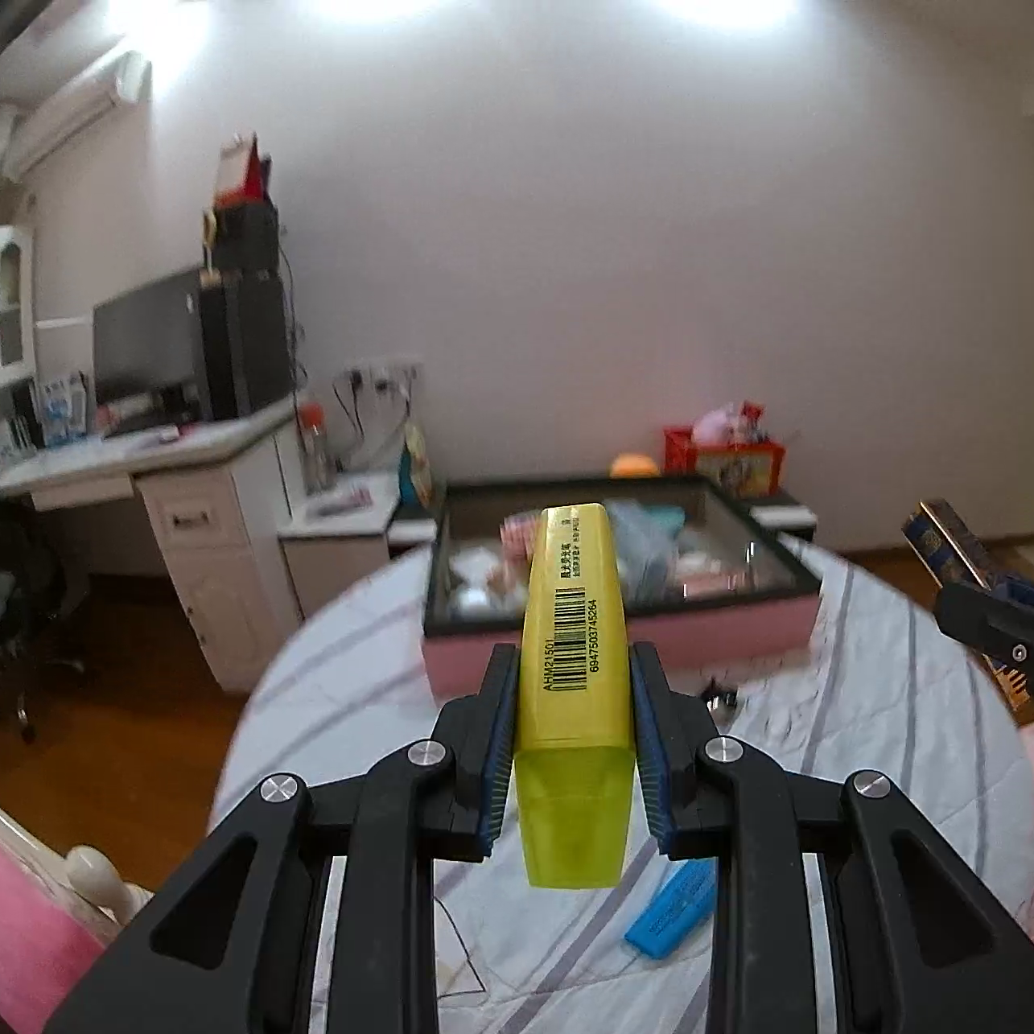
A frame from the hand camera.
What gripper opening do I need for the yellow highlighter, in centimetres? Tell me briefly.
About 2.4 cm across.
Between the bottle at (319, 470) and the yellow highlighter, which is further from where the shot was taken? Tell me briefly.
The bottle is farther.
